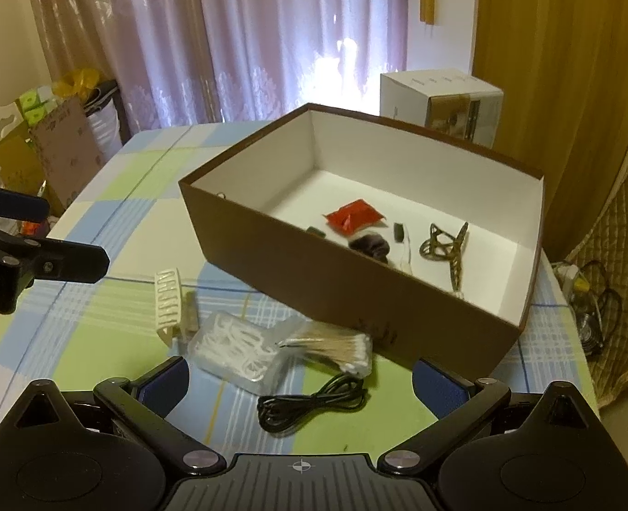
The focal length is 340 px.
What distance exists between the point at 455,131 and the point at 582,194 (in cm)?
54.7

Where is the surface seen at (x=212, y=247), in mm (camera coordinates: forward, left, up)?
(381, 116, 10)

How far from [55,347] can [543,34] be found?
3.216ft

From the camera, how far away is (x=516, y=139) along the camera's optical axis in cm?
65.5

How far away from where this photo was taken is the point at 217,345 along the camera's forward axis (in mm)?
306

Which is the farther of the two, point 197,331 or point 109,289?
point 109,289

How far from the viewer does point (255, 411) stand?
0.28 m

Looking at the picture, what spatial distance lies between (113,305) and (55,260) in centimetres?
29.2

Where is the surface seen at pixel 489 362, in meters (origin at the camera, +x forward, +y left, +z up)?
(0.227, -0.134, -0.079)

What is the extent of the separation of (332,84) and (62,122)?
115.0cm

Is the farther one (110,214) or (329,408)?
(110,214)

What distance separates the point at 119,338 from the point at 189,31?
1.40 metres

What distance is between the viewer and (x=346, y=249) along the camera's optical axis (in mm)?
249

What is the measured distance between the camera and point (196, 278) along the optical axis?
40.0 cm

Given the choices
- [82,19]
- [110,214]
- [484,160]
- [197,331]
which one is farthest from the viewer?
[82,19]

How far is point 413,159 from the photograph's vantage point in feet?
1.43

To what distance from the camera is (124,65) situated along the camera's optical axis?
4.236 feet

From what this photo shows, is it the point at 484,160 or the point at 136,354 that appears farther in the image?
the point at 484,160

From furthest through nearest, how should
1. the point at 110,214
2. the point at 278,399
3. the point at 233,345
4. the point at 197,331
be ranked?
1. the point at 110,214
2. the point at 197,331
3. the point at 233,345
4. the point at 278,399

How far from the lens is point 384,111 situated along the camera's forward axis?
0.56 m

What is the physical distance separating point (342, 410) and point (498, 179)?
321mm

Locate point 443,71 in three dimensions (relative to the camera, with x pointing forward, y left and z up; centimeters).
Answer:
(54.8, -24.5, 34.9)

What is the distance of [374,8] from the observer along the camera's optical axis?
1122mm
